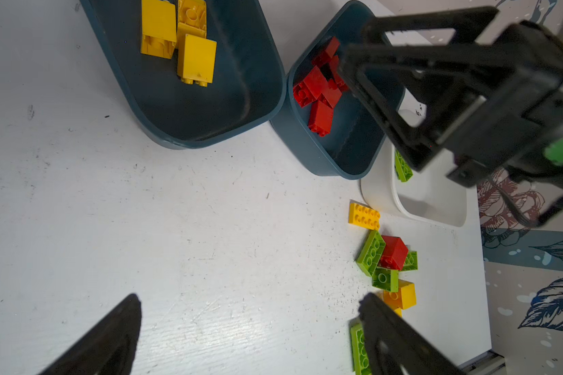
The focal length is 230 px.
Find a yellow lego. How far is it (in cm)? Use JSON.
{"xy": [159, 11], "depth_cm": 22.6}
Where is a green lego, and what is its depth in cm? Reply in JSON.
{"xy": [375, 244], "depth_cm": 37.8}
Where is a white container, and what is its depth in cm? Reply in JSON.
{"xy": [429, 198], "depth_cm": 49.0}
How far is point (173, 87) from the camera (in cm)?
25.8
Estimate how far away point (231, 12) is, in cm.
27.4
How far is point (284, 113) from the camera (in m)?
0.275
